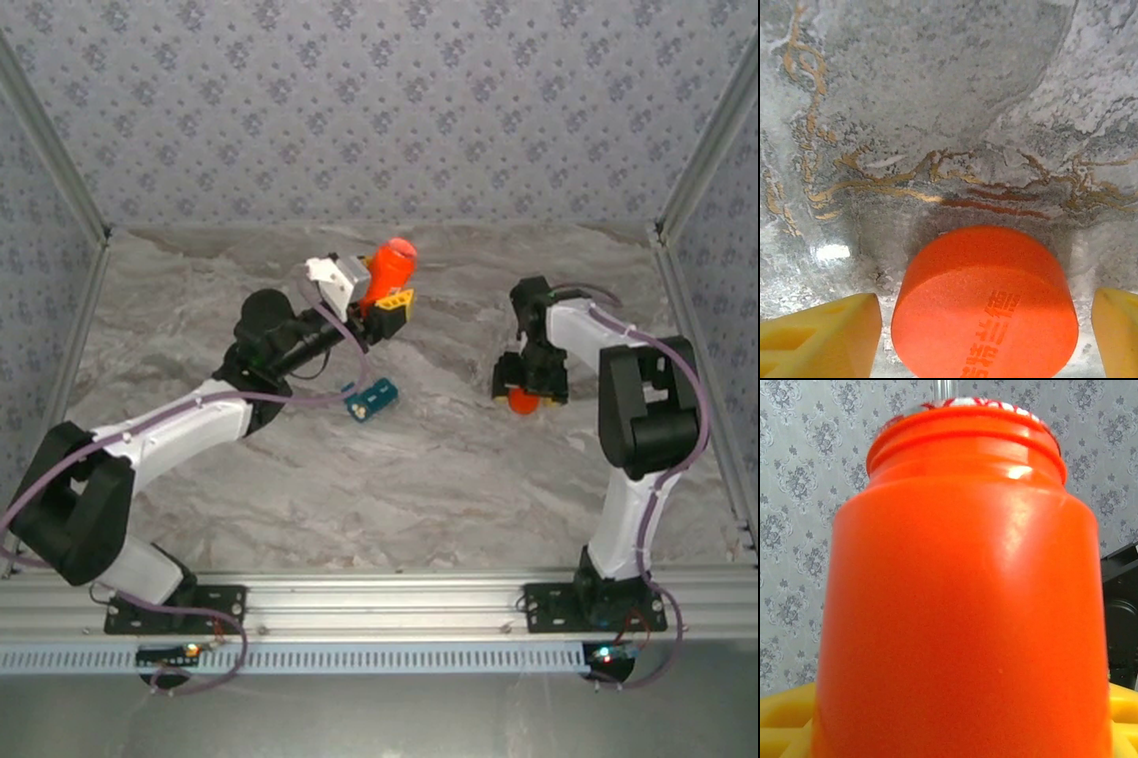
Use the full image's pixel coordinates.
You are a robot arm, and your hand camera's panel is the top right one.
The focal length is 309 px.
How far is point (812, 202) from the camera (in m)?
0.086
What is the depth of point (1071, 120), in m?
0.075
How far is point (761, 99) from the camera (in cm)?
7.4
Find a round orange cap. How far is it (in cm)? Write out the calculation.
Pixel: (984, 303)
Edge pixels: (897, 301), (1072, 301)
Apparent size = 1072 − 897 = 175 px
Actual size ≈ 4.4 cm
Distance from the camera = focal length × actual size ÷ apparent size = 309 × 4.4 ÷ 175 = 7.8 cm
